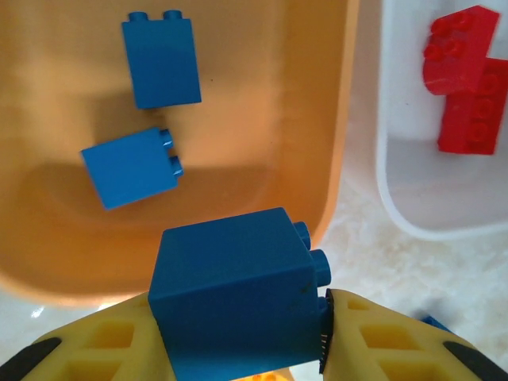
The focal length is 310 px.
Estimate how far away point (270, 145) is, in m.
0.200
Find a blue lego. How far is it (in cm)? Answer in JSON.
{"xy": [236, 305], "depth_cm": 7.1}
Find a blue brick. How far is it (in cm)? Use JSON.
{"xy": [131, 168], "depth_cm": 15.4}
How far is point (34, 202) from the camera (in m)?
0.154
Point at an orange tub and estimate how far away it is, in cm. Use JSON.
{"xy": [262, 142], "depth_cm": 19.9}
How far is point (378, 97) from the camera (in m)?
0.144
